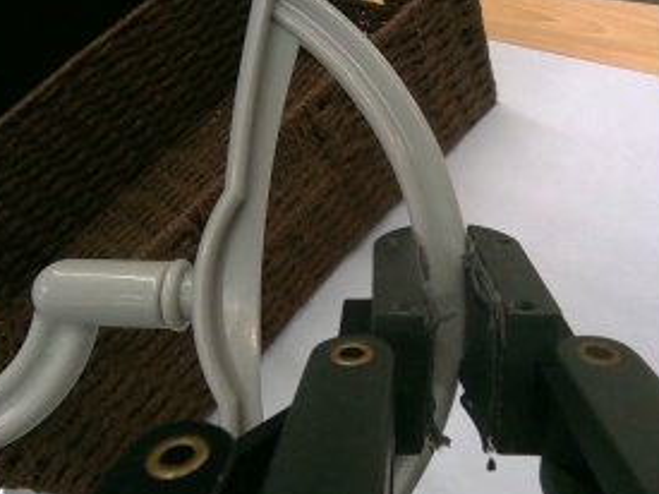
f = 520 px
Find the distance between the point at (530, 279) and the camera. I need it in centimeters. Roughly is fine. 8 cm
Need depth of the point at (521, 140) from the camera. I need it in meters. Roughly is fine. 0.36 m
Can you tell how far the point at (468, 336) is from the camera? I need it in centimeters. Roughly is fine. 9 cm
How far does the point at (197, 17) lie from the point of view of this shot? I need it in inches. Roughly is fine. 19 in
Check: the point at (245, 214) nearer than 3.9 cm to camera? No
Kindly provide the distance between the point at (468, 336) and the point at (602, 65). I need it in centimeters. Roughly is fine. 36 cm
